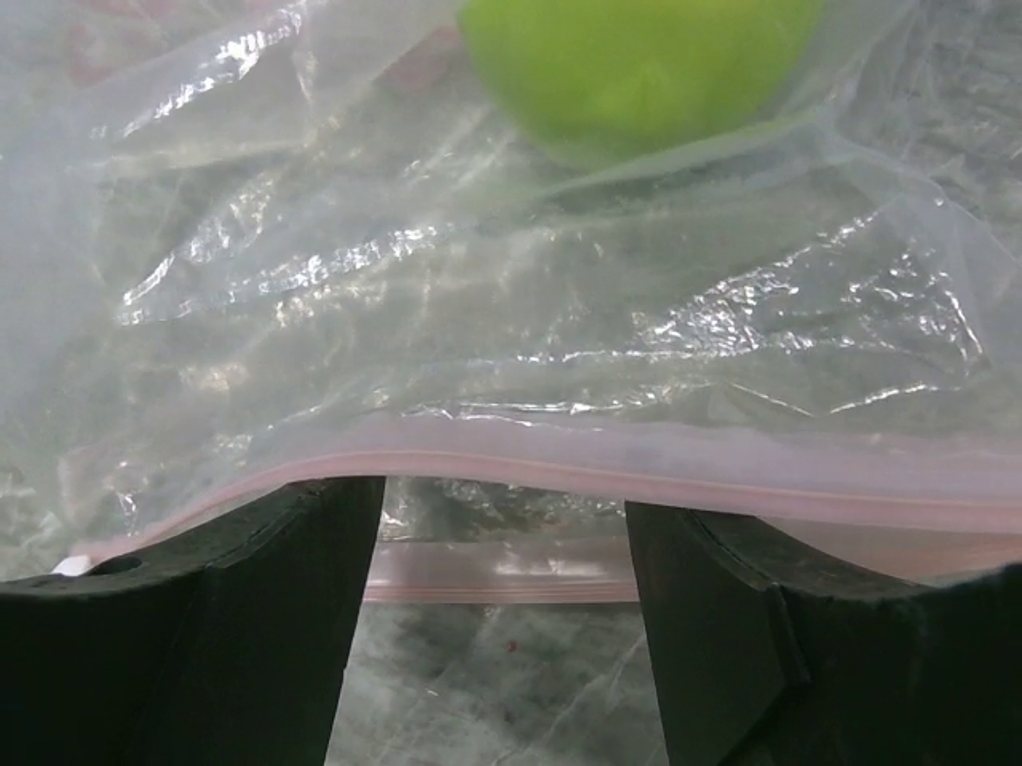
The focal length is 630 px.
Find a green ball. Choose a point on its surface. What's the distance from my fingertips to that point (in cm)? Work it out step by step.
Where the fingertips would meet: at (500, 457), depth ≈ 14.9 cm
Green ball: at (609, 80), depth ≈ 15.1 cm
Forward = object depth - fingertip depth = 15.1 - 14.9 = 0.2 cm
Right of the fingertips ≈ 2.6 cm
Down from the fingertips ≈ -9.1 cm
Straight-line distance = √(forward² + right² + down²) = √(0.2² + 2.6² + (-9.1)²) = 9.5 cm
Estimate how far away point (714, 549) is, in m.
0.084
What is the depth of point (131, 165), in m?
0.201
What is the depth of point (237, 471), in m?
0.180
